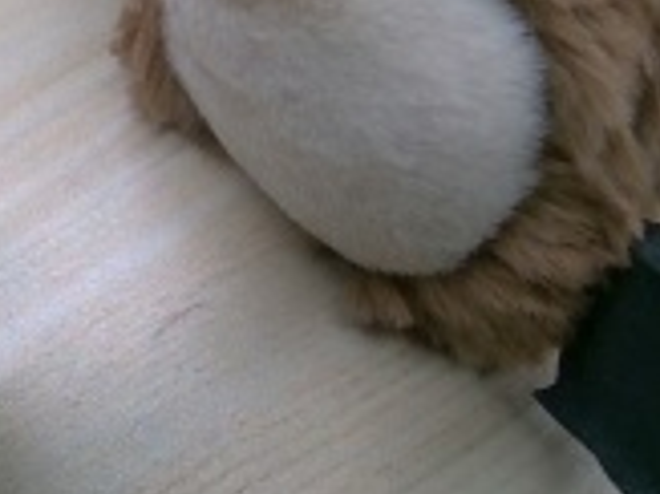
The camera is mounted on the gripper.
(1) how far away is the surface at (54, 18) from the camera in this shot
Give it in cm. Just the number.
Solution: 13.7
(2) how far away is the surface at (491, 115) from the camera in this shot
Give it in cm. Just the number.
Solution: 9.2
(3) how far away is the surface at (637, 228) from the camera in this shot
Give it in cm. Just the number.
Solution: 8.7
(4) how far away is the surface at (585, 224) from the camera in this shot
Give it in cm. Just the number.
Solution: 8.8
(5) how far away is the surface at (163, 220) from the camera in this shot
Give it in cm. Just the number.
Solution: 12.0
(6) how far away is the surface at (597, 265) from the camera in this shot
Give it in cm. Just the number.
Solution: 8.8
